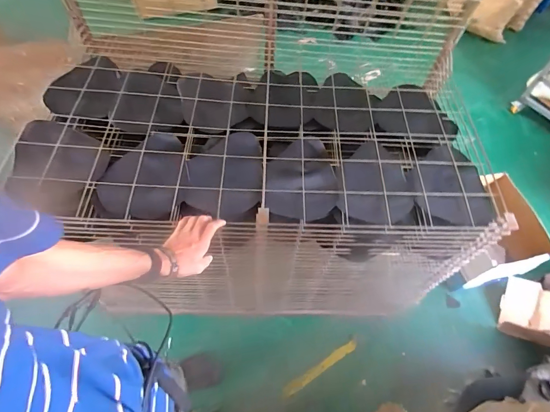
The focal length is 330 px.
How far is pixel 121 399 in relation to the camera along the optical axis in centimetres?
41.4

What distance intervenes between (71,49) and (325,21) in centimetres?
87.8

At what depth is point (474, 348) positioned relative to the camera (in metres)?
1.441

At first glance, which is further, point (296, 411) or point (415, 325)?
point (415, 325)

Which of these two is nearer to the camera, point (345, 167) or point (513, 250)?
point (345, 167)

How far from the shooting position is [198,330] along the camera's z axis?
4.899 feet

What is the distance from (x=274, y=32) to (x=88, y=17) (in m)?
0.602

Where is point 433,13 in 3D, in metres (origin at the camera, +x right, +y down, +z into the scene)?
(0.497, -0.603, 0.995)

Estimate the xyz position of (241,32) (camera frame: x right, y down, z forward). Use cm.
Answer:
(-10.8, -57.2, 109.0)

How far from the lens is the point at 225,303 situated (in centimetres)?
129.3

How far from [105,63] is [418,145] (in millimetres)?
968

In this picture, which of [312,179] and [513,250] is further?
[513,250]

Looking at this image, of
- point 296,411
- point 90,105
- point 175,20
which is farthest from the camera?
point 296,411

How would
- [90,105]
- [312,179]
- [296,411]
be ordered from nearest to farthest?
[312,179]
[90,105]
[296,411]

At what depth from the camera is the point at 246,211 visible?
80.8 centimetres

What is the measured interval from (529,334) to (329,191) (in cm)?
118.8

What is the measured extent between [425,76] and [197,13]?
80.5cm

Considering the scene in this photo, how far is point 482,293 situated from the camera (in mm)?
1565

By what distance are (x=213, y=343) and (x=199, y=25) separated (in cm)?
124.5

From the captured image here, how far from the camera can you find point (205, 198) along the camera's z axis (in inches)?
31.76

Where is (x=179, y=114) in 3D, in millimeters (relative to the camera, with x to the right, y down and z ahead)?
(-272, -264, 965)

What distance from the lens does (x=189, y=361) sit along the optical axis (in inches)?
54.77

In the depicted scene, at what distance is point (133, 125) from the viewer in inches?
35.71
